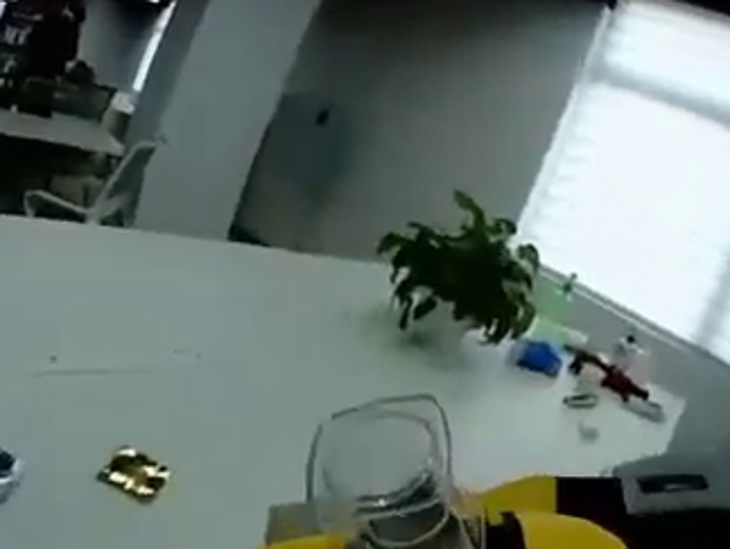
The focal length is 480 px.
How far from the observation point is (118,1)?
16.324 ft

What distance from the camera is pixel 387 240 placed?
1136 millimetres

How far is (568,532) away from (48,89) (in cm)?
408.0

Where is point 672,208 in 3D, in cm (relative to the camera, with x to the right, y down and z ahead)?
(154.3, -35.3, 205.3)

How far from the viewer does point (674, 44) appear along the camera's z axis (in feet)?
6.67

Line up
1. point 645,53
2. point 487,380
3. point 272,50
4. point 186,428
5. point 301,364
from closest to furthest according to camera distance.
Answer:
point 186,428 < point 301,364 < point 487,380 < point 645,53 < point 272,50

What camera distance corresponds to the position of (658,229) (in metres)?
2.10

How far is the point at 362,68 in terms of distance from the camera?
343.7 centimetres

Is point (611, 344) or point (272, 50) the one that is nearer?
point (611, 344)

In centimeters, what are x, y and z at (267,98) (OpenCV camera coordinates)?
(-67.2, -119.0, 305.3)

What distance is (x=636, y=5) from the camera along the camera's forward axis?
2177mm

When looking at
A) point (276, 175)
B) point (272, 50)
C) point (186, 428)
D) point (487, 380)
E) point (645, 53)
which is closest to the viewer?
point (186, 428)

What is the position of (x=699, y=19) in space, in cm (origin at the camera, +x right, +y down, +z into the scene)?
(182.2, -148.2, 191.7)

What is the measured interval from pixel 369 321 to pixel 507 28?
2.47m

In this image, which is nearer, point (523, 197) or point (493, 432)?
point (493, 432)

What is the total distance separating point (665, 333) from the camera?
6.588 ft

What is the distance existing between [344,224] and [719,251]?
2415 millimetres

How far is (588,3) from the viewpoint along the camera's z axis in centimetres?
235.3

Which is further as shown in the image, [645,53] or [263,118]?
[263,118]

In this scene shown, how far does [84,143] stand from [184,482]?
2.29 m

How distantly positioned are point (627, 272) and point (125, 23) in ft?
21.12

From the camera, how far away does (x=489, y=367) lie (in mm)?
1141

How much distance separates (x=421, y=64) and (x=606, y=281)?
1920mm
